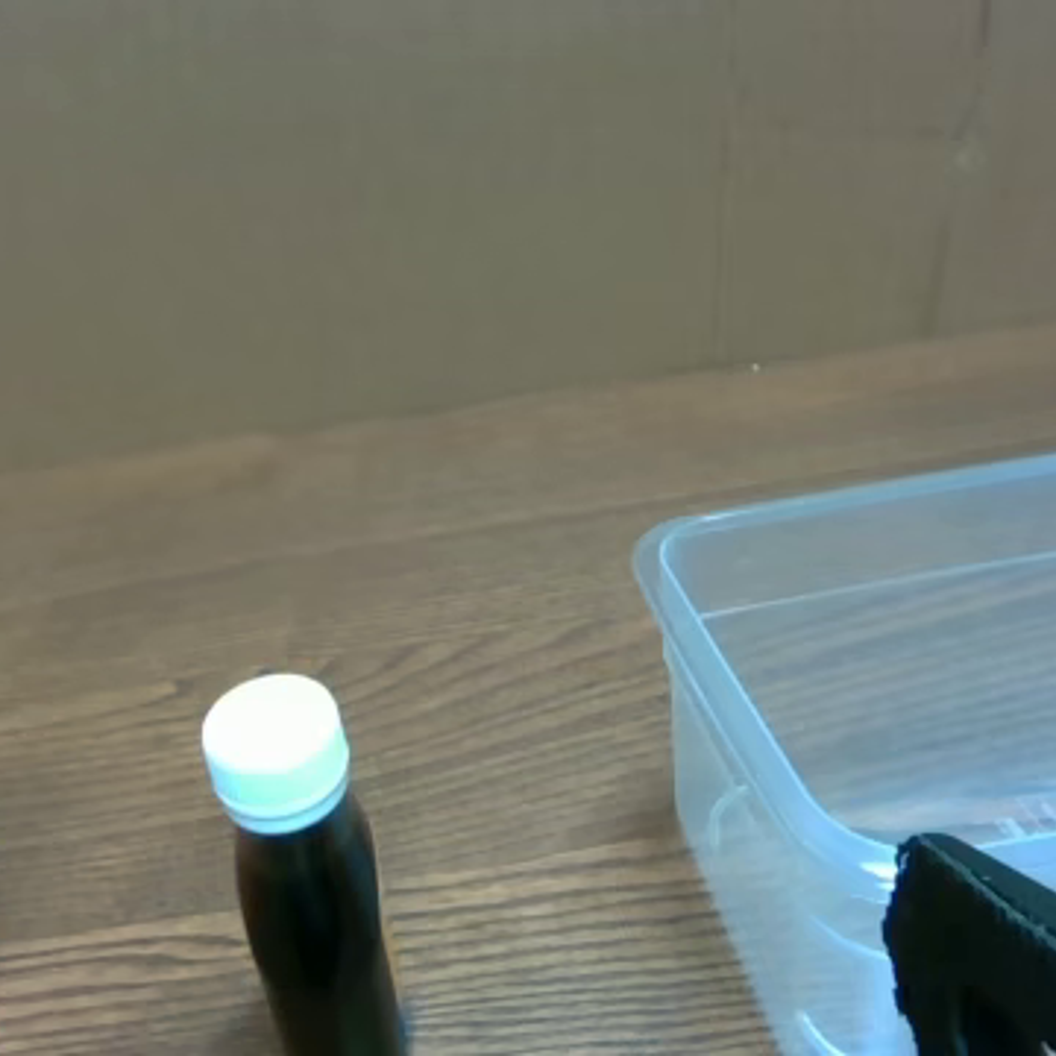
- I need the width of the white cap near (274, 743).
A) 26 millimetres
B) 54 millimetres
C) 112 millimetres
D) 235 millimetres
- A
